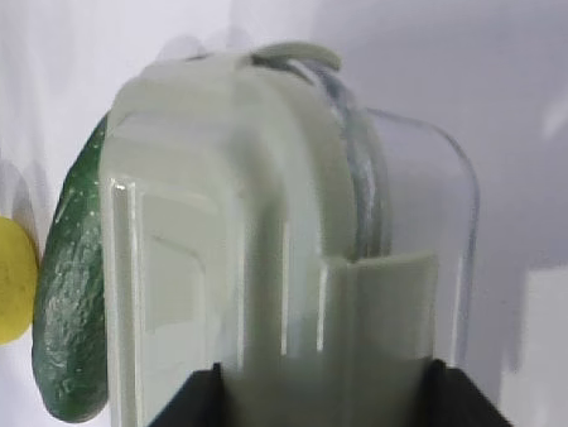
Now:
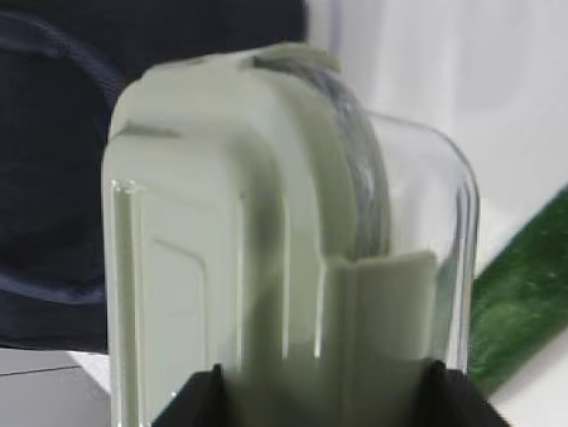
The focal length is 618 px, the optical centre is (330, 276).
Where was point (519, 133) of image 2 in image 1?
[84, 108]
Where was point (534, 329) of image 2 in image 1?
[87, 313]
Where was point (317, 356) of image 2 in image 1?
moved
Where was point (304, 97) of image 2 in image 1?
moved
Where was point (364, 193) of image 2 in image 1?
moved
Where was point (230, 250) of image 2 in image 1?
moved
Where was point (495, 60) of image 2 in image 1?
[51, 33]
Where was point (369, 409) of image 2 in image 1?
moved
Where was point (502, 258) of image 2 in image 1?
[47, 246]
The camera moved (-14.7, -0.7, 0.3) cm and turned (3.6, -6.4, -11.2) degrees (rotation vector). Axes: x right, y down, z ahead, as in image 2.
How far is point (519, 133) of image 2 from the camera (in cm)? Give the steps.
In image 1: (84, 108)
Lens distortion: small
With the camera's turn undone = (84, 108) rotated by (-3.6, 6.4, 11.2) degrees = (195, 118)
Shift in x = 195 - 519 = -324 px
Pixels from centre = 195 - 330 = -135 px
Depth = (focal length · move right - pixels from centre · move ahead) / shift = (618 · (-14.7) - (-135) · 0.3) / (-324) = (-9084.6 - (-40.5)) / (-324) = -9044.1 / (-324) = 27.9 cm
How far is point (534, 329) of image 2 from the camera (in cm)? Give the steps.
In image 1: (87, 313)
Lens distortion: small
With the camera's turn undone = (87, 313) rotated by (-3.6, 6.4, 11.2) degrees = (156, 310)
Shift in x = 156 - 534 = -378 px
Pixels from centre = 156 - 330 = -174 px
Depth = (focal length · move right - pixels from centre · move ahead) / shift = (618 · (-14.7) - (-174) · 0.3) / (-378) = (-9084.6 - (-52.2)) / (-378) = -9032.4 / (-378) = 23.9 cm
